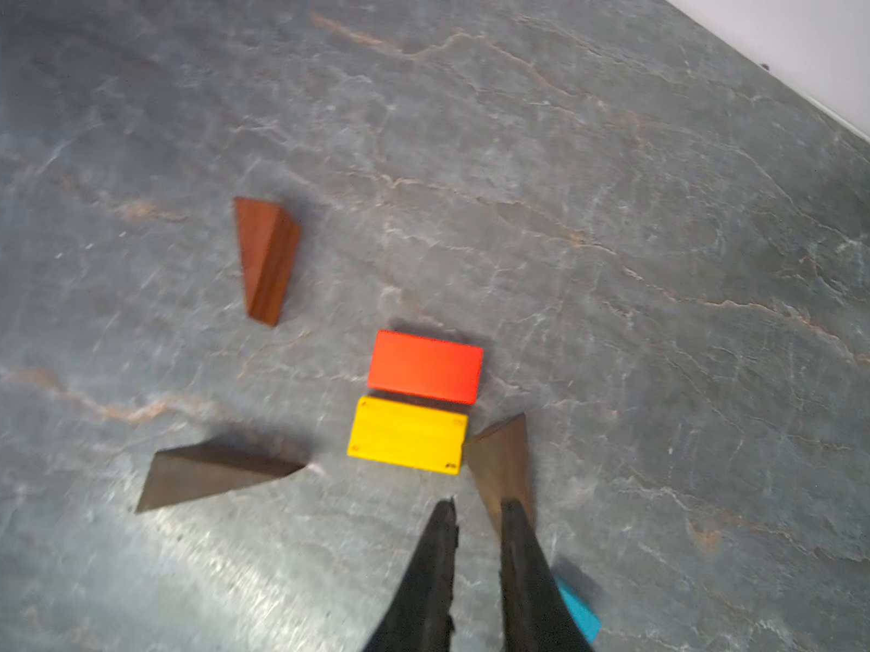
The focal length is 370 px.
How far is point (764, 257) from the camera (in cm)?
25.0
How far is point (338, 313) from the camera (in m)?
0.22
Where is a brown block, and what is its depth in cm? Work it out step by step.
Location: (266, 229)
Edges: (241, 263), (293, 257)
Apparent size = √((293 - 241)² + (263 - 257)²) = 52 px
Real size ≈ 2.9 cm
Distance from the camera = focal length · real size / apparent size = 370 · 2.9 / 52 = 20.6 cm
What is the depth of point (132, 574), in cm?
18.3
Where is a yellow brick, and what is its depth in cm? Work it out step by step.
Location: (408, 436)
Edges: (353, 425), (462, 445)
Apparent size = √((462 - 353)² + (445 - 425)²) = 111 px
Real size ≈ 5.8 cm
Distance from the camera = focal length · real size / apparent size = 370 · 5.8 / 111 = 19.3 cm
